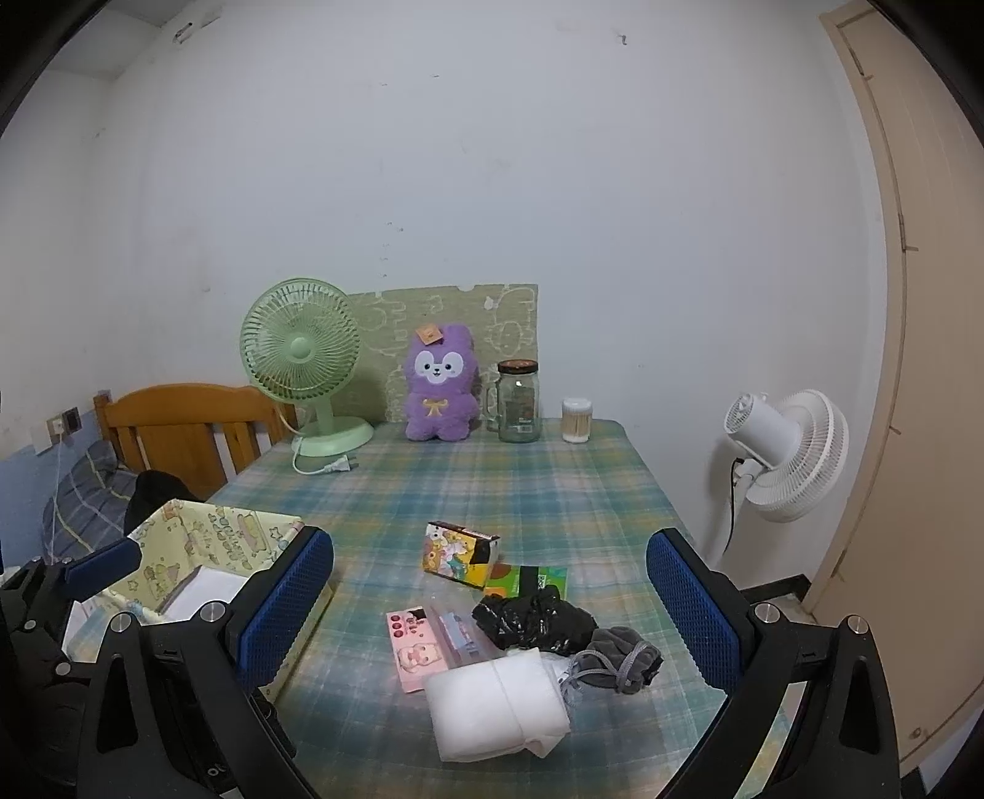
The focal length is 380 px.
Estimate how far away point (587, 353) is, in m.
0.743
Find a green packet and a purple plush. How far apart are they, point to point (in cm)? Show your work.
Green packet: pixel (507, 581), depth ≈ 33.0 cm
Purple plush: pixel (442, 370), depth ≈ 68.6 cm
Difference across the image ≈ 26.4 cm
Depth difference = 68.6 − 33.0 = 35.6 cm
Total distance = √(difference across the image² + depth difference²) = √(26.4² + 35.6²) = 44.3 cm
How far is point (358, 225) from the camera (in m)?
0.668
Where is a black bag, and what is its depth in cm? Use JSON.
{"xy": [538, 619], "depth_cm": 26.0}
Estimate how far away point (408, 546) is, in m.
0.417
